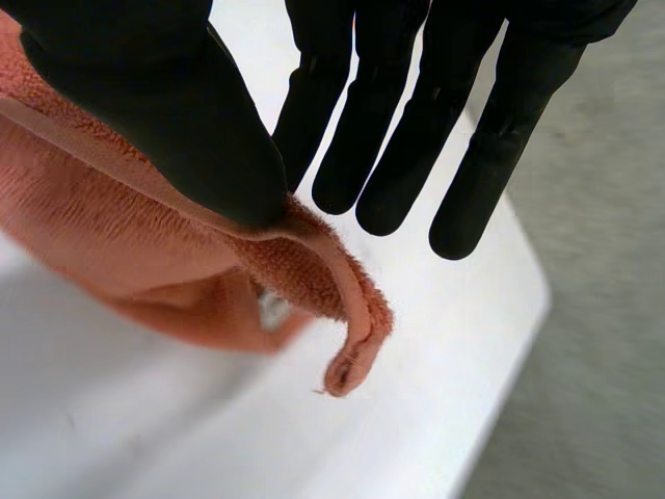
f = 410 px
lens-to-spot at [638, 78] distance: 518 mm
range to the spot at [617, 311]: 632 mm
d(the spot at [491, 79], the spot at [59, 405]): 659 mm
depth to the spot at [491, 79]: 622 mm
